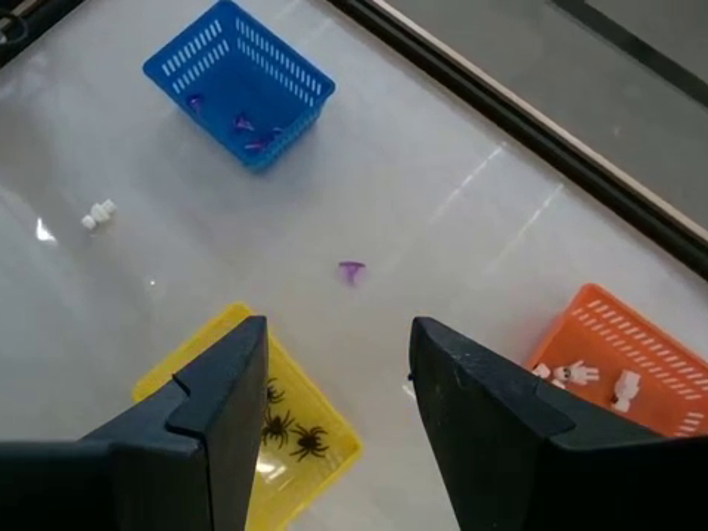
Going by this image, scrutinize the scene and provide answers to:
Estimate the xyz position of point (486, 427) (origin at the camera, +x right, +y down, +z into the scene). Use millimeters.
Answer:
(20, 25, 77)

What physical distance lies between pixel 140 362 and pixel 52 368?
8.1 cm

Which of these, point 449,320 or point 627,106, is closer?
point 449,320

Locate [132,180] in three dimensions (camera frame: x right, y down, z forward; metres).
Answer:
(-0.223, -0.085, 0.460)

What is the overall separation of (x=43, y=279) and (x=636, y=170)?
1.54 metres

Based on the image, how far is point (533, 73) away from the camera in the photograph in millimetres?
1529

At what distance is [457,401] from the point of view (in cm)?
8.6

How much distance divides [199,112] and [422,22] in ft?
4.25

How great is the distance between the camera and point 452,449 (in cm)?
8.8

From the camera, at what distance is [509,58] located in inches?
60.51

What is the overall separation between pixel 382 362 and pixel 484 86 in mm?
297

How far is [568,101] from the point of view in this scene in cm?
150.7

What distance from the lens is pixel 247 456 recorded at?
0.264ft

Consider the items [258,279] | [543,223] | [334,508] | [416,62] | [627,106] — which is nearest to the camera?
[334,508]

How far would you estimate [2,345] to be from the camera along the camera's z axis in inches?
16.04

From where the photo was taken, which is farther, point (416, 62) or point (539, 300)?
point (416, 62)

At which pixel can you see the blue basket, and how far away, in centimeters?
(238, 81), 49.3 centimeters

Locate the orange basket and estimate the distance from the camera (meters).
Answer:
[642, 362], 0.434 meters

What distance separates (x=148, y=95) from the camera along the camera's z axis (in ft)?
1.60
